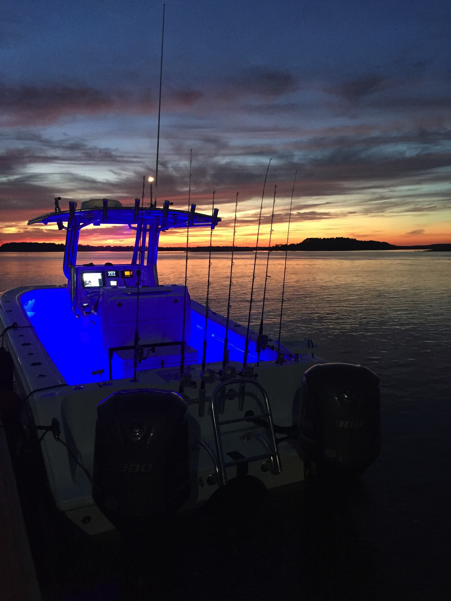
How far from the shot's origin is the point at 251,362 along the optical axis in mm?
4559

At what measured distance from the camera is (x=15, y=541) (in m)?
3.08

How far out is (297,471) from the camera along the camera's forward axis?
359 cm

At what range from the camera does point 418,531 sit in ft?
12.3

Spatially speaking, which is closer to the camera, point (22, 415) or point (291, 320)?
point (22, 415)

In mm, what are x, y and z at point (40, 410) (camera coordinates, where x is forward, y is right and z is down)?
(3150, -1404, 835)

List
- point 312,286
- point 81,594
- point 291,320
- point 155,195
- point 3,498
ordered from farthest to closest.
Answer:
1. point 312,286
2. point 291,320
3. point 155,195
4. point 3,498
5. point 81,594

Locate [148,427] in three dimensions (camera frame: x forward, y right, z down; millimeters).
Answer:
(2559, -472, 785)

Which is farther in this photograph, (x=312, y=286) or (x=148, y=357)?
(x=312, y=286)

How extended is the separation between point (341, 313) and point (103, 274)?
11.7m

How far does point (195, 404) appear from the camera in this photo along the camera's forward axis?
362 centimetres

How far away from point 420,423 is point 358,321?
9.11 meters

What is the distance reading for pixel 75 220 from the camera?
686 cm

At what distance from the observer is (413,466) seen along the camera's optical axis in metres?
4.91

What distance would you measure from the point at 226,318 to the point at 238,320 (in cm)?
893

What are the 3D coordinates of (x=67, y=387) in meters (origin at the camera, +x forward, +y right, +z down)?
(3.41, -1.30, 0.72)

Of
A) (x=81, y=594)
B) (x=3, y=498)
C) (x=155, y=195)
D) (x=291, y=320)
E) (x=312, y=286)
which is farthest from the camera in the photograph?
(x=312, y=286)

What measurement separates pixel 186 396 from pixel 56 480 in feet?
3.70

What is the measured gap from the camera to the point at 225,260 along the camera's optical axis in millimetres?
71562

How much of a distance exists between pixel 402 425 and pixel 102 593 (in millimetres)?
4694

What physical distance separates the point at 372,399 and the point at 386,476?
2132mm

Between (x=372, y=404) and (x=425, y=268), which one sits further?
(x=425, y=268)

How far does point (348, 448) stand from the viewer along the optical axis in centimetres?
308
